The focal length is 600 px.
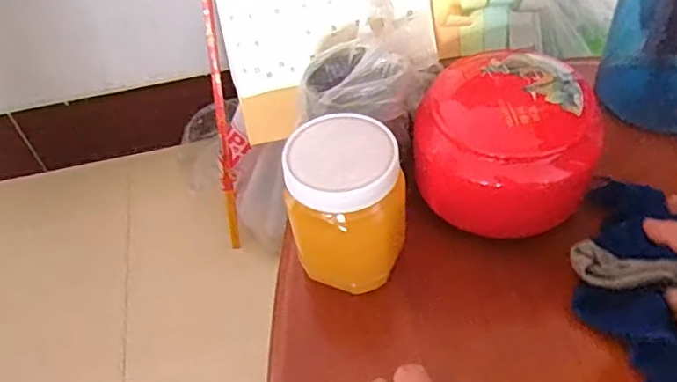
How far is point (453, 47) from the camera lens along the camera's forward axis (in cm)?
49.8

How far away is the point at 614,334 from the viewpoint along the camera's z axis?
1.225 ft

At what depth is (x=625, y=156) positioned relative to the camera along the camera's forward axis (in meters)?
0.509

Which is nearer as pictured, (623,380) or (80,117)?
(623,380)

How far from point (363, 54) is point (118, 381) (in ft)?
2.122

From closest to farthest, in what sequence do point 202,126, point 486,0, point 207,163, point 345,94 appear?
point 345,94, point 486,0, point 207,163, point 202,126

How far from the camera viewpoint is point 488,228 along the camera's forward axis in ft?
1.386

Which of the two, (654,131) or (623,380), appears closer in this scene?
(623,380)

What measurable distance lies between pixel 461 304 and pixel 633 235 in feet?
0.404

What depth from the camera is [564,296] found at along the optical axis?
402 millimetres

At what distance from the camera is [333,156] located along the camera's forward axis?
1.191 feet

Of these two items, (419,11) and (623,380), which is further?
(419,11)

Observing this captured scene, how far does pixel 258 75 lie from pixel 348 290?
19.4 centimetres

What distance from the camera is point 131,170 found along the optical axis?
1.045 meters

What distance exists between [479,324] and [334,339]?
98 millimetres

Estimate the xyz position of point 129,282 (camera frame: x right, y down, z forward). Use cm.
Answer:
(-33.4, 14.7, 95.7)

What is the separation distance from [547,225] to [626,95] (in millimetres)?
162

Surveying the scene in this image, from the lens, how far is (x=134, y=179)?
1.038 meters

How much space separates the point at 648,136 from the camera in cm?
49.7

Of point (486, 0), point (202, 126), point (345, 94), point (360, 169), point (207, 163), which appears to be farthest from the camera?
point (202, 126)

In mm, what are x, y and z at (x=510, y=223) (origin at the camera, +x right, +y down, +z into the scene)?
(121, 23, 419)

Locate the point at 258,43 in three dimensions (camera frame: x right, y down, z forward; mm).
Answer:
(-63, -117, 475)

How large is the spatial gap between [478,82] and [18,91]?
87.4 centimetres
